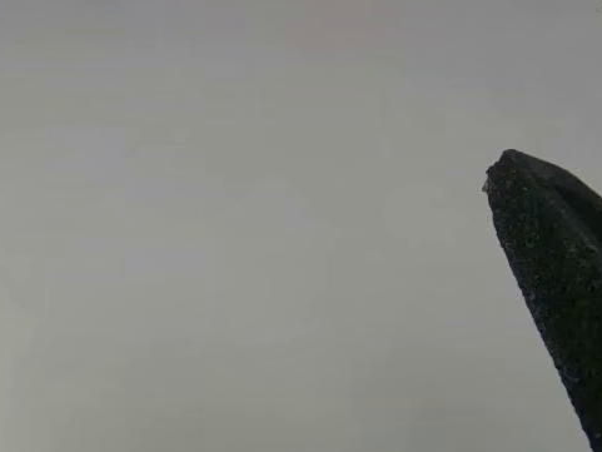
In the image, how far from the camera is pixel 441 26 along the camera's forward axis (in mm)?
467

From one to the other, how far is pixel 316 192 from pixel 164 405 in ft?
0.408

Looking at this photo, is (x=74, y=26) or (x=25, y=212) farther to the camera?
(x=74, y=26)

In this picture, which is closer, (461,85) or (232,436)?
(232,436)

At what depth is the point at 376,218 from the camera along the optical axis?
0.338 meters

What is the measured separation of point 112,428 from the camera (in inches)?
9.76

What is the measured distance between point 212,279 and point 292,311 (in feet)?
0.104

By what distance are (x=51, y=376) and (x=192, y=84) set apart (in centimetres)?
18.8

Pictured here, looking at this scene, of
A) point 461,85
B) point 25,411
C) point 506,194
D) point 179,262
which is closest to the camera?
point 506,194

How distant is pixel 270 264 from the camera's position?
311 millimetres

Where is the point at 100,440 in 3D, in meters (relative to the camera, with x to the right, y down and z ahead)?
(-0.062, 0.066, 0.244)

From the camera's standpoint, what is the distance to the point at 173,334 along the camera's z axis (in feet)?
0.916

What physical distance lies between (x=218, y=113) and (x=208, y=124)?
0.036 ft

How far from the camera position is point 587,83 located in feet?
1.425

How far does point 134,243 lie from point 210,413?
0.083 meters

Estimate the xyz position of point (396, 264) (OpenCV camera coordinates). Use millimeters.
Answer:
(33, 14, 319)

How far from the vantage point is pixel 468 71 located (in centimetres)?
43.1

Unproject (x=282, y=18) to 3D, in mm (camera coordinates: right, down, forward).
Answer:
(-12, -117, 461)

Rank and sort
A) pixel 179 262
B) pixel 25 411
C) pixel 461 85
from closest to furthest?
pixel 25 411 < pixel 179 262 < pixel 461 85

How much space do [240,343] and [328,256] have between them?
0.185 ft

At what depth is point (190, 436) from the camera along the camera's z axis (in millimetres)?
250

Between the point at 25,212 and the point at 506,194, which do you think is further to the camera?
the point at 25,212

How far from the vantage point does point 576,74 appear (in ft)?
1.443
